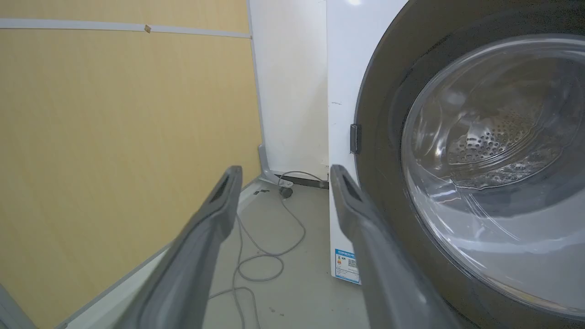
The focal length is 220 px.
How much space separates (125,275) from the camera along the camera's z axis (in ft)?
2.240

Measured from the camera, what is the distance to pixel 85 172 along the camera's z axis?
0.548 meters

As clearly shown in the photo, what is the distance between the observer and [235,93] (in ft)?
3.180

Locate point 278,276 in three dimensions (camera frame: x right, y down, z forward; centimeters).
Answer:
(-4.1, 38.9, 73.2)

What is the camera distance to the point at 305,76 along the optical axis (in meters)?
0.986

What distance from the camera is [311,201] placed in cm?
111.2

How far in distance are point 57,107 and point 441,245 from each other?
0.884 m

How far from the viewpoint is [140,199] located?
68.9 centimetres

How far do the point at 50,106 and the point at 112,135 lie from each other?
0.473 ft

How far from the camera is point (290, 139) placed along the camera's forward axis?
1153 mm

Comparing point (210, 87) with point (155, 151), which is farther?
point (210, 87)

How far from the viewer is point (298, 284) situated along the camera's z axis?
0.695 m

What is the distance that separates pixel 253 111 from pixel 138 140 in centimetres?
55.1

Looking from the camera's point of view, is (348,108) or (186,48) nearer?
(348,108)

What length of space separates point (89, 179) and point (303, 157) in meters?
0.842

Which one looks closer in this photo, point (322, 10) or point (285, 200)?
point (322, 10)

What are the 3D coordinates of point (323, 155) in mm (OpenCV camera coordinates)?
(162, -12, 1110)

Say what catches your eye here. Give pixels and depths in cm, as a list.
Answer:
- washing machine door (384, 136): 42.7 cm
